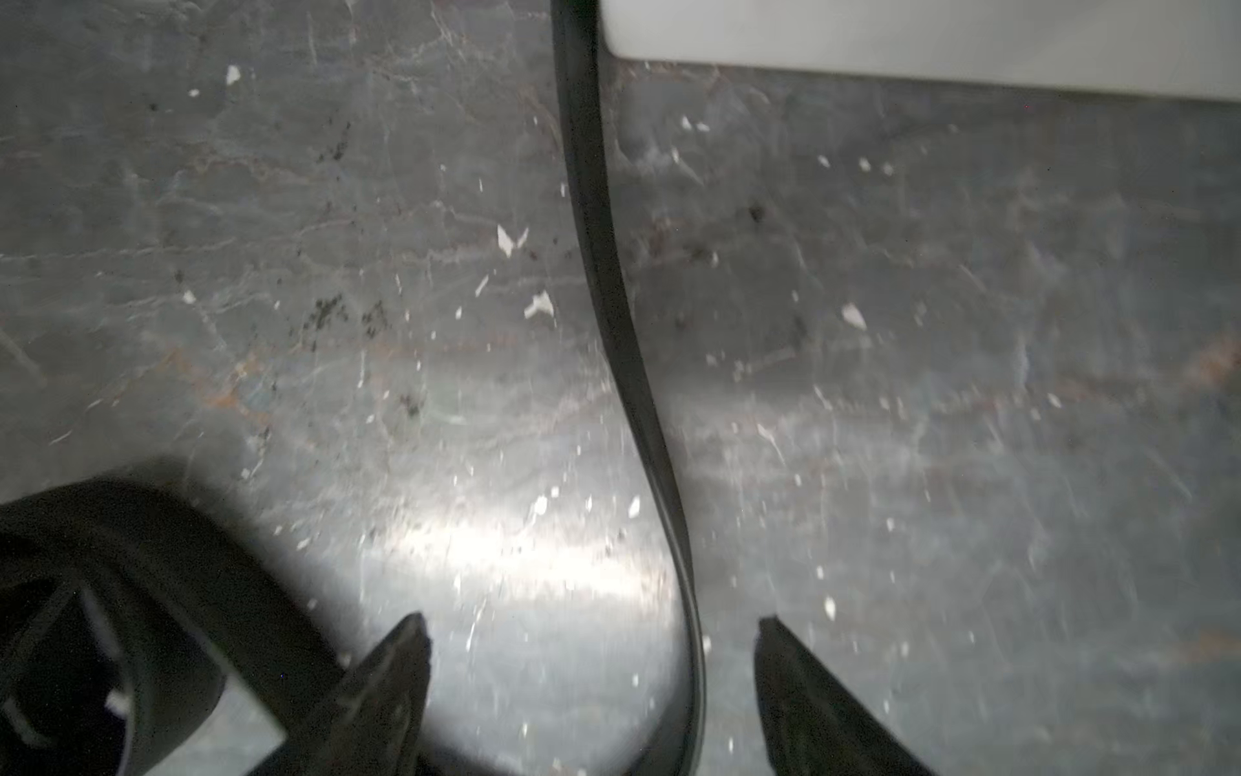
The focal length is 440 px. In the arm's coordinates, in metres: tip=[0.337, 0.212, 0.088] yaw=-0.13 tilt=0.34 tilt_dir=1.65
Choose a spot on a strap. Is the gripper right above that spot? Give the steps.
Strap: pixel (575, 79)
Spot straight below the gripper: (617, 502)
Error right in the image ≈ -0.015 m
Error up in the image ≈ 0.138 m
Image right, in the arm's axes = (cos(yaw), sin(yaw)) = (cos(-0.13), sin(-0.13)) = (0.992, -0.130)
Image up, in the arm's axes = (-sin(yaw), cos(yaw)) = (0.130, 0.992)
Move = error right * image right + error up * image up = -0.015 * (0.992, -0.130) + 0.138 * (0.130, 0.992) = (0.003, 0.139) m
Goal = tip + move = (0.337, 0.212) + (0.003, 0.139) = (0.340, 0.351) m
Distance to move = sqrt(0.003^2 + 0.139^2) = 0.139 m
Lined up (within 0.02 m)? 0.139 >= 0.02, so no
